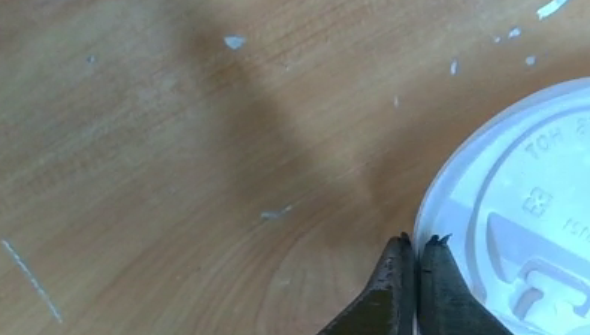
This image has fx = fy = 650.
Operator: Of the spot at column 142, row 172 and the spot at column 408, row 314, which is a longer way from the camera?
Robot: the spot at column 142, row 172
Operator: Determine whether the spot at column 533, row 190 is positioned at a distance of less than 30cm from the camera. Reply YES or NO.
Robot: YES
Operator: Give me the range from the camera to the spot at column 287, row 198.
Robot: 15.2cm
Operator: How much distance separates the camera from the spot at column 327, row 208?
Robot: 15.3cm
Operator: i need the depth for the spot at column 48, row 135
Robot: 14.6cm
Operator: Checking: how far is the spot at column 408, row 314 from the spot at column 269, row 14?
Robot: 6.9cm
